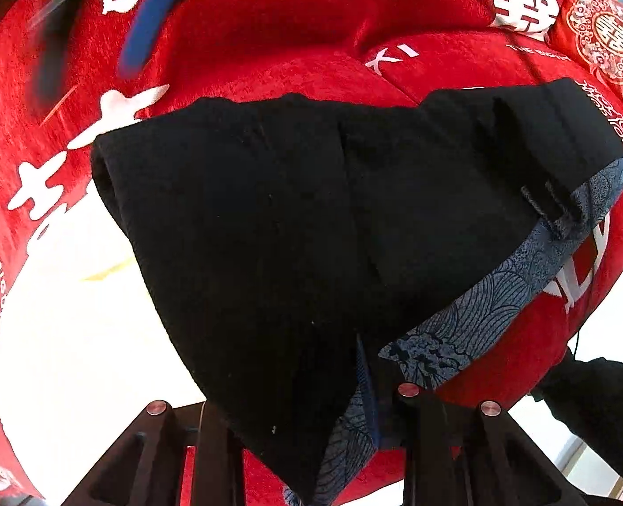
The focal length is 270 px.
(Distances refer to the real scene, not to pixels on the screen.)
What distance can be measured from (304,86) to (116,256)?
0.29 metres

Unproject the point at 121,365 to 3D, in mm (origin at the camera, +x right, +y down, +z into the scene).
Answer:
(-180, 102, 193)

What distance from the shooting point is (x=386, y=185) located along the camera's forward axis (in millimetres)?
177

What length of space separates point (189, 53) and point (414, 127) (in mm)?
318

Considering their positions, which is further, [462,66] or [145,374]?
[462,66]

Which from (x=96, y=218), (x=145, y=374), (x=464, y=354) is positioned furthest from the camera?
(x=96, y=218)

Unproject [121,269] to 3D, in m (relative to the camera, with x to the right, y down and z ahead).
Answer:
(-0.190, 0.014, 0.223)

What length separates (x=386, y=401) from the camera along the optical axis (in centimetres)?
7.3

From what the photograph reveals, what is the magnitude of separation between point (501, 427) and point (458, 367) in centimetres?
9.1

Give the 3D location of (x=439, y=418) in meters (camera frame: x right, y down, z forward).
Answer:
(0.035, 0.046, 0.059)

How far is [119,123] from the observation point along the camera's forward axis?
0.983 feet

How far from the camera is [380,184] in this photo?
0.581 ft

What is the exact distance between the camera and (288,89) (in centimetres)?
28.8

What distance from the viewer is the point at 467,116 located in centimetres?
20.3

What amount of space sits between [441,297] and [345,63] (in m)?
0.34

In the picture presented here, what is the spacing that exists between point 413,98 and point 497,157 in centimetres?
14.0

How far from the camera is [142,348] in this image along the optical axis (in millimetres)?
195

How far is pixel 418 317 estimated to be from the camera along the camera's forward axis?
14.2 centimetres

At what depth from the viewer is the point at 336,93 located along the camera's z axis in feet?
0.92

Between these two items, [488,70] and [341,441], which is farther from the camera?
[488,70]

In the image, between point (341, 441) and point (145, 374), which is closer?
point (341, 441)

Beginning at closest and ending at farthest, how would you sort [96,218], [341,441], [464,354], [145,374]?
[341,441] < [464,354] < [145,374] < [96,218]

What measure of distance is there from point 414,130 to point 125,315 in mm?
307
